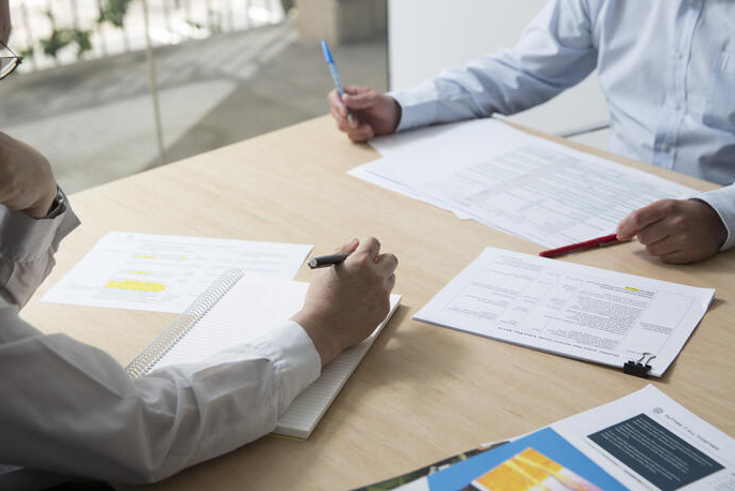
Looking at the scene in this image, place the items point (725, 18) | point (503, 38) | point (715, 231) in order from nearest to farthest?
point (715, 231), point (725, 18), point (503, 38)

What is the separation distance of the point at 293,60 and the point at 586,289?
10.9ft

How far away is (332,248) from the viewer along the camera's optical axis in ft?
4.48

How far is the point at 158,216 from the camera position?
1503 mm

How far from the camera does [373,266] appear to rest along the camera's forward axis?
3.77 ft

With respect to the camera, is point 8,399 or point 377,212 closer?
point 8,399

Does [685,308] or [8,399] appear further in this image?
[685,308]

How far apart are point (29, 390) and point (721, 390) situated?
83 cm

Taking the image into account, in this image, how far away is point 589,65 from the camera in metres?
2.14

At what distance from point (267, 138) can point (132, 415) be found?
109 centimetres

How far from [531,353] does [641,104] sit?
3.64 ft

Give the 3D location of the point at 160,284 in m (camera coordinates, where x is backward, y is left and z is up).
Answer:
(-1.27, 0.34, -0.06)

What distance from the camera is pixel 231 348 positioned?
39.3 inches

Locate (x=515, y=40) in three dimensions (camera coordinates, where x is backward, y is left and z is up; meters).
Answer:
(-3.21, -0.61, 0.85)

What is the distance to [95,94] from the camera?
3.86 m

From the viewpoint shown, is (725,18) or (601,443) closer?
(601,443)

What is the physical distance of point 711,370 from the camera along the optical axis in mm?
1048

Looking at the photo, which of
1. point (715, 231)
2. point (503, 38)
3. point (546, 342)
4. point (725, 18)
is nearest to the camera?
point (546, 342)

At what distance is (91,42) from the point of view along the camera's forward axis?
12.2ft

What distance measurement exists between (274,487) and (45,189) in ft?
2.13

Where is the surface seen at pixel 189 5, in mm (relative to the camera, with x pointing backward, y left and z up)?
(-3850, 883, 1186)

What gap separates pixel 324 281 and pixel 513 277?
32 cm

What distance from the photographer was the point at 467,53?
11.3ft
